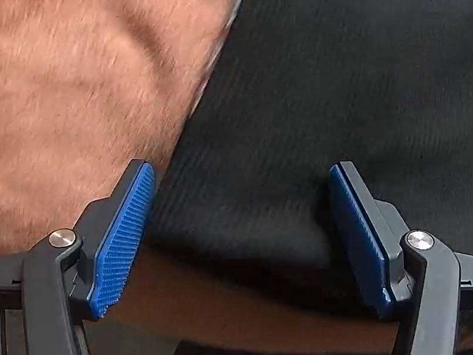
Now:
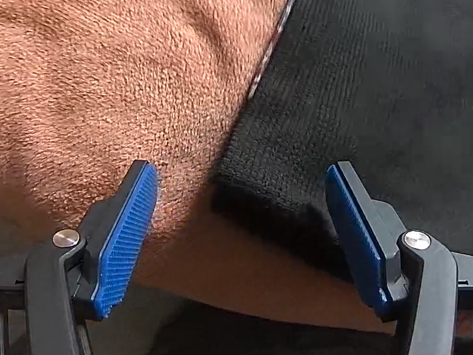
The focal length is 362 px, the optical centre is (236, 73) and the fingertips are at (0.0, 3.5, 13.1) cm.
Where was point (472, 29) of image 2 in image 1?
out of view
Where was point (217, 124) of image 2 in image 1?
[157, 147]
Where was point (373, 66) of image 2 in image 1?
[357, 42]
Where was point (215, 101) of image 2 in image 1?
[154, 120]
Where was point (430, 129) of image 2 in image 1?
[435, 108]
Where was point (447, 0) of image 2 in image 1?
out of view
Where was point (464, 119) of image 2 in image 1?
out of view
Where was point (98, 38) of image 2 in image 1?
[26, 67]
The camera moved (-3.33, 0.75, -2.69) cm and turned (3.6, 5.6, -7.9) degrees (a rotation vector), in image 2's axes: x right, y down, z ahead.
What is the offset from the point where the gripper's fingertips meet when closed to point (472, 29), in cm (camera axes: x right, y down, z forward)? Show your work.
In image 1: out of view, so can't triangulate
Estimated depth ≈ 21.1 cm
Right of the camera ≈ 16.3 cm
Down from the camera ≈ -3.0 cm
Offset = (right, down, depth) - fingertips = (16.3, -3.0, 21.1) - (0.0, 3.5, 13.1) = (16.3, -6.5, 8.0) cm
Between the fingers? no
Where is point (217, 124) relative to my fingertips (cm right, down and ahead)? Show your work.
In image 1: (157, 147)
Lens distortion: small
Without the rotation = (157, 147) rotated by (-3.6, -5.6, 7.9) degrees = (106, 159)
Disparity in x = 106 - 217 = -111 px
Pixels from centre = 106 - 236 = -130 px
Depth = (focal length * move right - pixels from centre * move ahead) / disparity = (362 * (-3.33) - (-130) * (-2.69)) / (-111) = (-1205.46 - 349.7) / (-111) = -1555.16 / (-111) = 14.0 cm
Right of the camera = (x - centre x) * depth / focal length = (217 - 236) * 14.0 / 362 = -0.7 cm
Down from the camera = (y - centre y) * depth / focal length = (124 - 73) * 14.0 / 362 = 2.0 cm
Offset = (right, down, depth) - fingertips = (-0.7, 2.0, 14.0) - (0.0, 3.5, 13.1) = (-0.7, -1.5, 0.9) cm
Between the fingers? maybe
